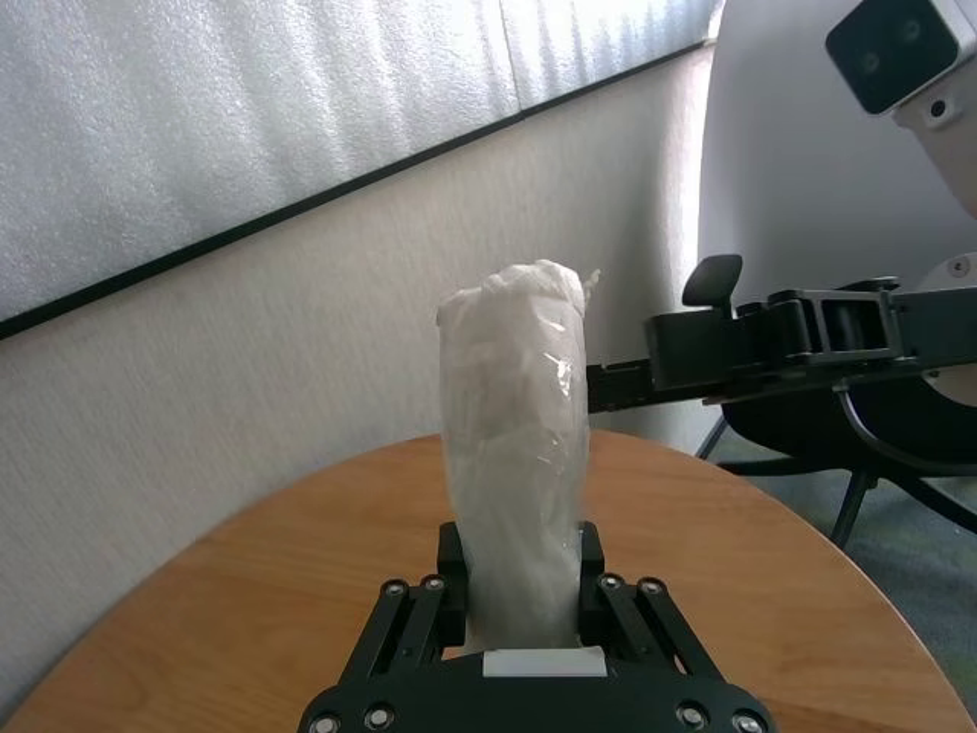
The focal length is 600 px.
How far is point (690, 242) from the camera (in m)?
1.379
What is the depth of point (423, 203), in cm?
72.1
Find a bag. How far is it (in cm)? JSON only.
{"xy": [515, 443], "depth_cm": 15.1}
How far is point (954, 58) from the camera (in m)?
0.220
